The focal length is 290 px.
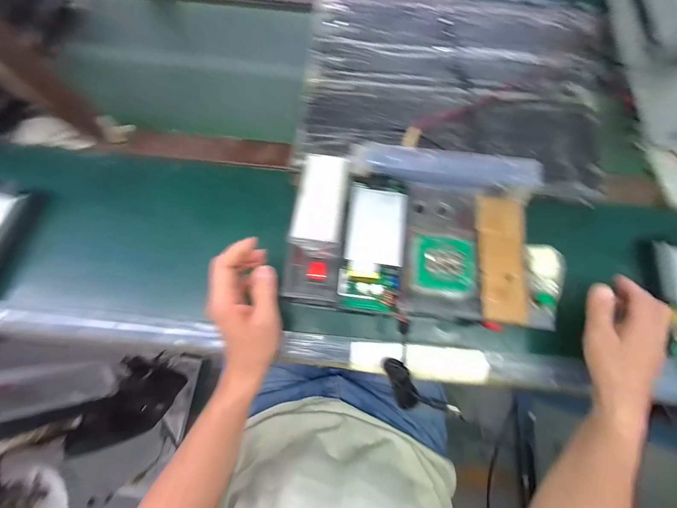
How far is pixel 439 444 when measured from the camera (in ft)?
1.626

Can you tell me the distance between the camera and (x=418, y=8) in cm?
53.3

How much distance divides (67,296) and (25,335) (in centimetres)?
7.7

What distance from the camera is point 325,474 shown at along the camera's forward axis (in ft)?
1.270

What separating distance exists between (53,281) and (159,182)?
0.766 feet

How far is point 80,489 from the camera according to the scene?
26.52 inches

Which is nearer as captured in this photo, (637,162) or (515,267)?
(515,267)

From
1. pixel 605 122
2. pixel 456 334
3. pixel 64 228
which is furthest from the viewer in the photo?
pixel 605 122

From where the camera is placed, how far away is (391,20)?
52.0 cm

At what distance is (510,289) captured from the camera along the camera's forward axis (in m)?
0.361

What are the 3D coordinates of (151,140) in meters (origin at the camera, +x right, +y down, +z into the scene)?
(-0.325, -0.197, 0.507)

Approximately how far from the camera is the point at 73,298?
502 millimetres

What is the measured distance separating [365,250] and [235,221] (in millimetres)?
435

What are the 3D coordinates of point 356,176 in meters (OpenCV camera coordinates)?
(0.023, -0.100, 0.377)

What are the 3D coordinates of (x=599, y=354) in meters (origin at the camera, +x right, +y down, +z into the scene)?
(0.307, 0.119, 0.343)

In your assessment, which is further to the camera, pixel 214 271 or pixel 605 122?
pixel 605 122

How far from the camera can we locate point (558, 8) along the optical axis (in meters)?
0.576

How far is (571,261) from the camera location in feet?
1.602

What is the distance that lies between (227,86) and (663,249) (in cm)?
80.7

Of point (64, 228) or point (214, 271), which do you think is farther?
point (64, 228)

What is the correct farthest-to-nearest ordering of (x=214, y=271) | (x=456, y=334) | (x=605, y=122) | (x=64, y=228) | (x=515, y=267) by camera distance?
(x=605, y=122) → (x=64, y=228) → (x=456, y=334) → (x=515, y=267) → (x=214, y=271)

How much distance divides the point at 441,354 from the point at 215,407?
0.966ft

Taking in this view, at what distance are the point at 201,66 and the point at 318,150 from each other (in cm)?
35.5
